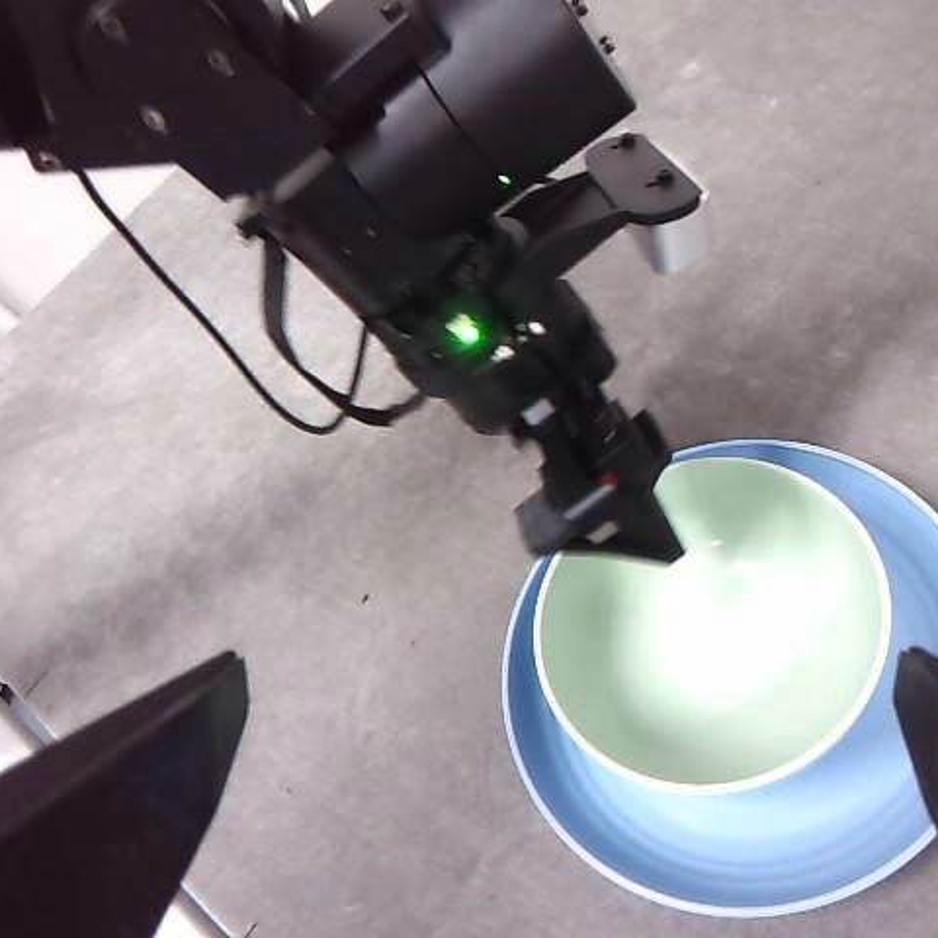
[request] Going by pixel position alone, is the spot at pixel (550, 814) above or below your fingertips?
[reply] Below.
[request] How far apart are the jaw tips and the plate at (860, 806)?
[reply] 9.9in.
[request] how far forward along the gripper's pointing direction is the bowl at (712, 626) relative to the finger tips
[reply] 9.1in.
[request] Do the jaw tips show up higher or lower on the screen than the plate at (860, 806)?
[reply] Higher.
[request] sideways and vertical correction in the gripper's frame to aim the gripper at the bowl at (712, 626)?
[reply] Right by 2.4in; down by 5.2in.
